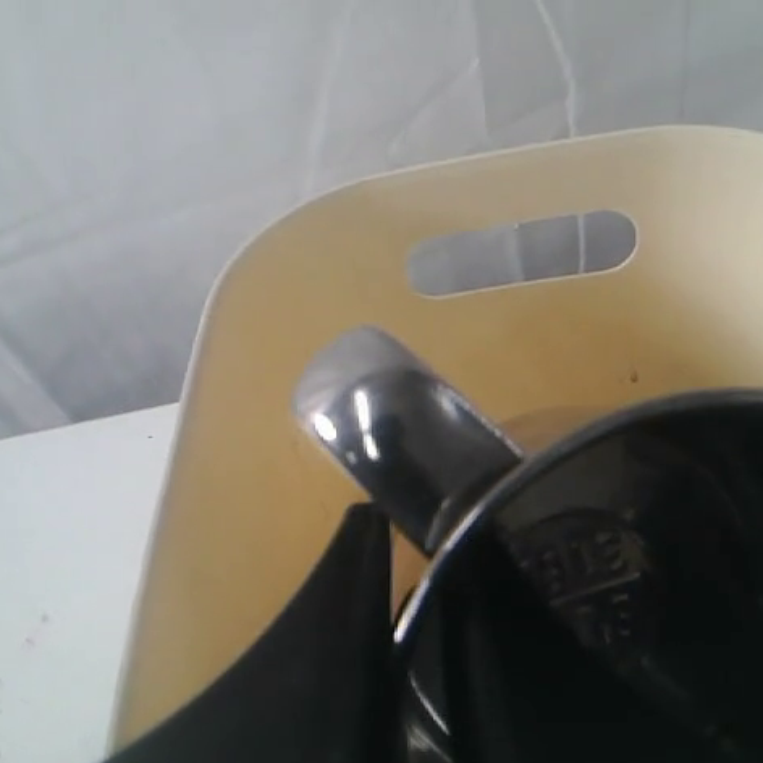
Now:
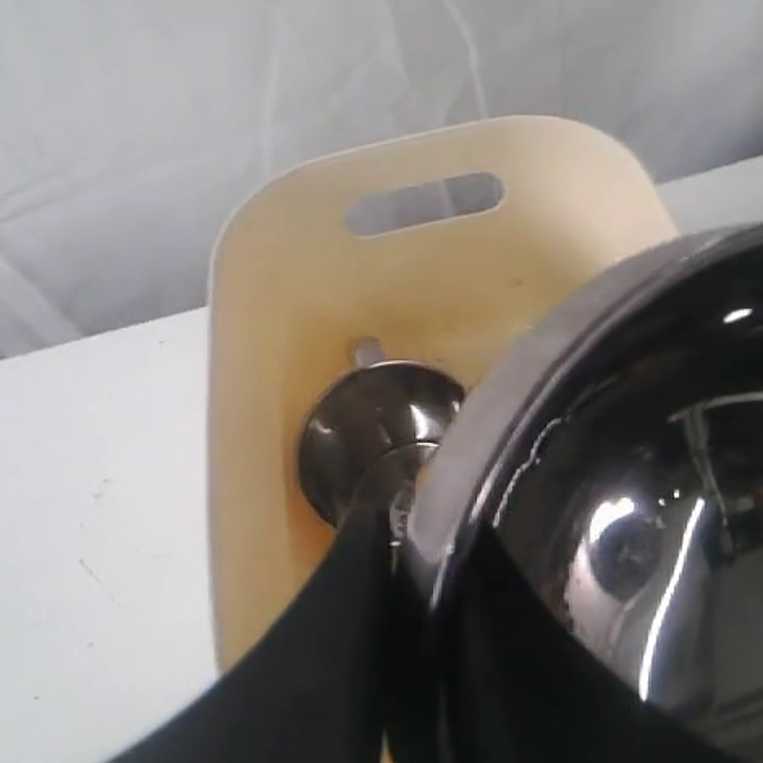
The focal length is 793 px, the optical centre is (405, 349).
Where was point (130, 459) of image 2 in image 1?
[84, 590]
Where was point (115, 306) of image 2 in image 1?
[114, 388]
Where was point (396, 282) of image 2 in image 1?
[470, 366]
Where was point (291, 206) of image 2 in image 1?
[332, 239]
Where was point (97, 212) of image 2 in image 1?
[99, 267]
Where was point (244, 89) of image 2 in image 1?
[291, 118]
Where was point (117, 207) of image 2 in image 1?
[123, 262]
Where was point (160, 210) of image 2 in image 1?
[176, 270]
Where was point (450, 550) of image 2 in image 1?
moved
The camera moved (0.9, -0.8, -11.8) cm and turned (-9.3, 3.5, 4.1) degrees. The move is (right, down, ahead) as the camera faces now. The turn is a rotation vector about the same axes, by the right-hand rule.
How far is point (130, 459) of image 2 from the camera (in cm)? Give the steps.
Match in image 1: (84, 590)
Lens distortion: small
Without the rotation = (84, 590) rotated by (9.3, -3.5, -4.1) degrees = (53, 483)
Shift in x = 53 - 130 = -77 px
Pixels from centre = 53 - 405 = -352 px
Depth = (focal length * move right - pixels from centre * move ahead) / shift = (793 * 0.9 - (-352) * (-11.8)) / (-77) = (713.7 - 4153.6) / (-77) = -3439.9 / (-77) = 44.7 cm
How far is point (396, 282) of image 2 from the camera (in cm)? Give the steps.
Match in image 1: (470, 366)
Lens distortion: small
Without the rotation = (470, 366) rotated by (9.3, -3.5, -4.1) degrees = (418, 234)
Shift in y = 234 - 282 = -48 px
Pixels from centre = 234 - 349 = -115 px
Depth = (focal length * move down - pixels from centre * move ahead) / shift = (793 * (-0.8) - (-115) * (-11.8)) / (-48) = (-634.4 - 1357) / (-48) = -1991.4 / (-48) = 41.5 cm
